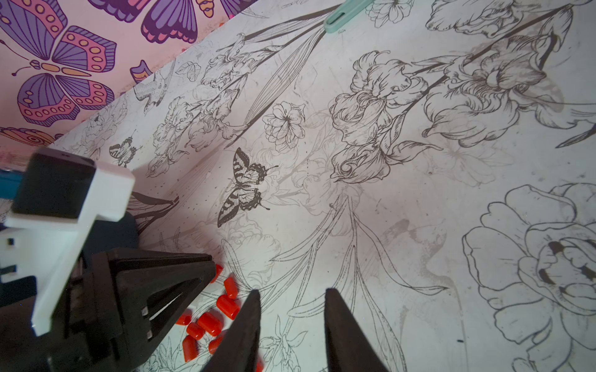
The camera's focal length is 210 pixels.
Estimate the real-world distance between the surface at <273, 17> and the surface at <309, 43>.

9.5 cm.

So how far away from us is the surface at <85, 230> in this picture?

11.7 cm.

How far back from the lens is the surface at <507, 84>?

17.0 cm.

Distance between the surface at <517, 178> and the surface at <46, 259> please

29.8 cm.

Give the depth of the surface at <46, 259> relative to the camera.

11.2 cm.

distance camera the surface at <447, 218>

15.8 cm.

